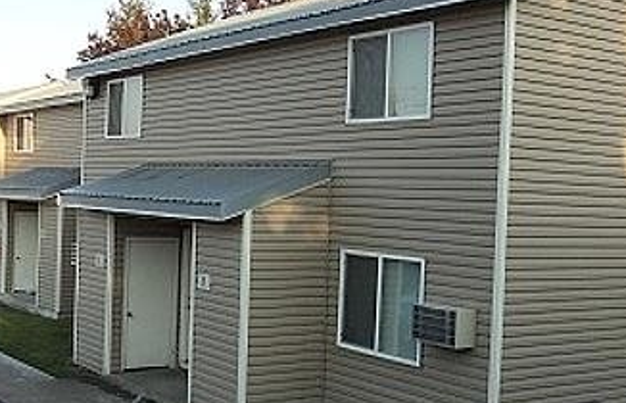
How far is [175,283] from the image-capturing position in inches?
712

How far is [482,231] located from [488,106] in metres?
1.37

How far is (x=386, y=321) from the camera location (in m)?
12.7

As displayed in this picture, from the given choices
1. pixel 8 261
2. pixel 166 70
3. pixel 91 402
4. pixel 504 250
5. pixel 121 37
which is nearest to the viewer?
pixel 504 250

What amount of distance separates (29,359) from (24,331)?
3637 mm

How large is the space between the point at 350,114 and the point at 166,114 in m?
5.26

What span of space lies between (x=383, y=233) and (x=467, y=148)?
1778 mm

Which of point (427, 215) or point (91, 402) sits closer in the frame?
point (427, 215)

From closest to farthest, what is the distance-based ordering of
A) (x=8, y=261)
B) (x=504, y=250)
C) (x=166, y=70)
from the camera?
(x=504, y=250) < (x=166, y=70) < (x=8, y=261)

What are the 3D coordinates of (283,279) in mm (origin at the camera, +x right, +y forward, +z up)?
(-389, 13385, -1017)

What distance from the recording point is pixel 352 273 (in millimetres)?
13353

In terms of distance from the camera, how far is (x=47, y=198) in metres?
23.9

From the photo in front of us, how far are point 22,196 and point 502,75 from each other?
1627 centimetres

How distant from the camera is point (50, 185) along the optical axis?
24202 millimetres

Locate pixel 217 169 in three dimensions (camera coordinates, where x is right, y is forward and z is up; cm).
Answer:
(-147, 1583, 49)

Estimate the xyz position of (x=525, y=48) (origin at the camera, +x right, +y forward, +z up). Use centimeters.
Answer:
(231, 1123, 166)

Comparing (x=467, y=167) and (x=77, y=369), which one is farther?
(x=77, y=369)

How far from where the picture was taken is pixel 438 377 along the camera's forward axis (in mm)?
11768

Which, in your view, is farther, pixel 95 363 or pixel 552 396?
pixel 95 363

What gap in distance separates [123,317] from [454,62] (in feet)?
26.8

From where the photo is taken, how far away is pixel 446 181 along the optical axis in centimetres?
1188

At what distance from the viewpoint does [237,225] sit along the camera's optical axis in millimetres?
13335

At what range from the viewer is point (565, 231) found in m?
11.8
